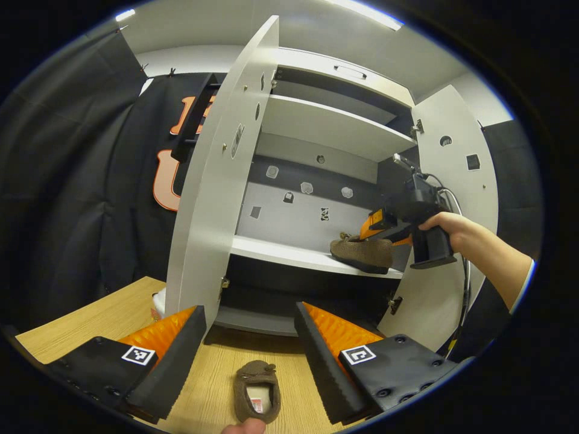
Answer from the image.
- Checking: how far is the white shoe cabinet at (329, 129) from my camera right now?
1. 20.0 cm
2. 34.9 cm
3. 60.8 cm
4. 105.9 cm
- 3
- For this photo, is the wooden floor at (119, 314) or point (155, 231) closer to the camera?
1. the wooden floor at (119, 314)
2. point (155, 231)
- 1
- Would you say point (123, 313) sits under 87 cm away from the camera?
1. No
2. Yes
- 2
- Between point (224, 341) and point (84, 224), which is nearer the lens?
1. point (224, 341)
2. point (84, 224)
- 1
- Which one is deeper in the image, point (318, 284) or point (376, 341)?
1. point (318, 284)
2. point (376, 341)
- 1
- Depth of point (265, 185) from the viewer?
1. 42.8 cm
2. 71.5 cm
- 2
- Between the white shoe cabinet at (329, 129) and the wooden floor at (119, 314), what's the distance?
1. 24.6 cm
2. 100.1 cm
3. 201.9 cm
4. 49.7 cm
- 2
